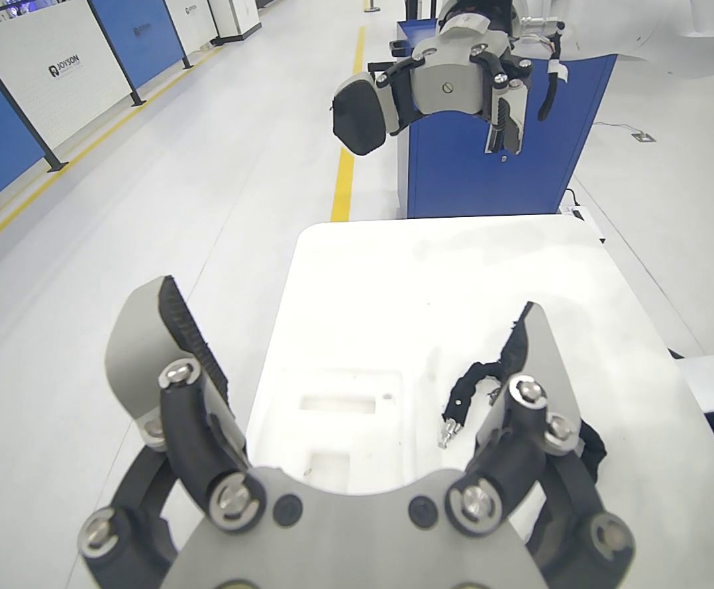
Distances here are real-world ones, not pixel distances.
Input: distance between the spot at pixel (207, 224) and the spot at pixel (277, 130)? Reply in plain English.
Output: Just about 1.16 m.
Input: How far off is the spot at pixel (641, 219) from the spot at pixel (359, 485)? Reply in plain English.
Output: About 1.90 m, straight-line.
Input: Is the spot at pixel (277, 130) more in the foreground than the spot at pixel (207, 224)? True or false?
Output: False
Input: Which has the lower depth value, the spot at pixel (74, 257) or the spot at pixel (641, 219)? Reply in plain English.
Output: The spot at pixel (641, 219) is closer to the camera.
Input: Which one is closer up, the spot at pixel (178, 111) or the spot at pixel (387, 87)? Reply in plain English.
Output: The nearer one is the spot at pixel (387, 87).
